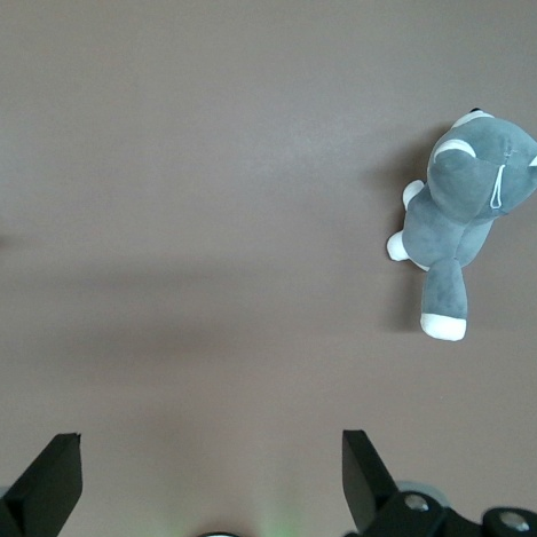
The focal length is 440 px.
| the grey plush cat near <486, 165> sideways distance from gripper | 27 centimetres right. |
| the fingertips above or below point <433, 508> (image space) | Above. |
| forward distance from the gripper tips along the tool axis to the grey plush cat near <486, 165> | 31 centimetres. |
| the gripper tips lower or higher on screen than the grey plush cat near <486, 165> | Lower. |
